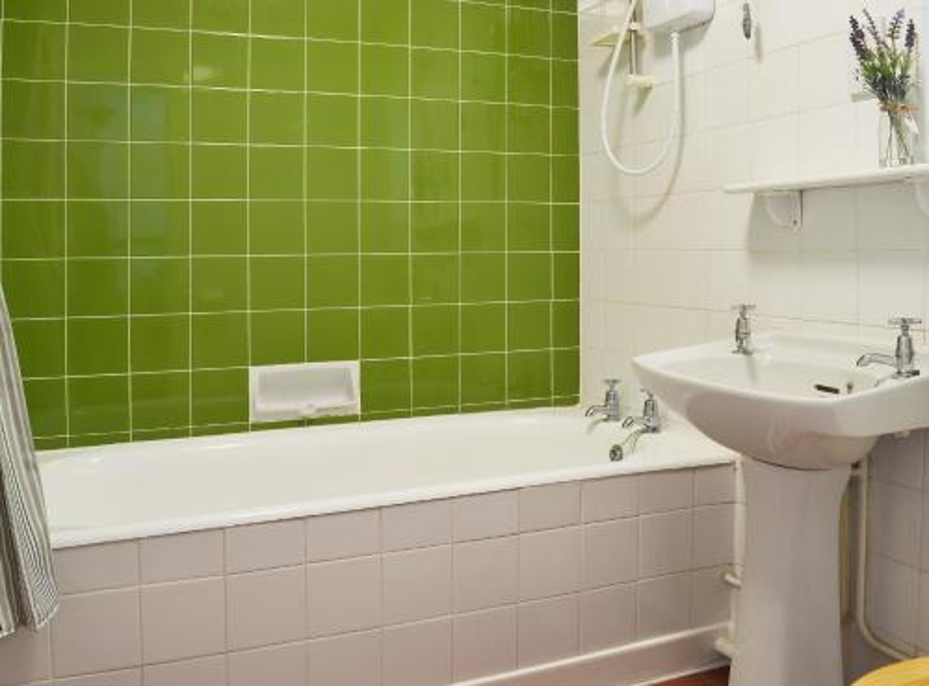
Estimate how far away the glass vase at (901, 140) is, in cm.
182.6
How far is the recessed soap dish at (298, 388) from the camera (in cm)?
277.1
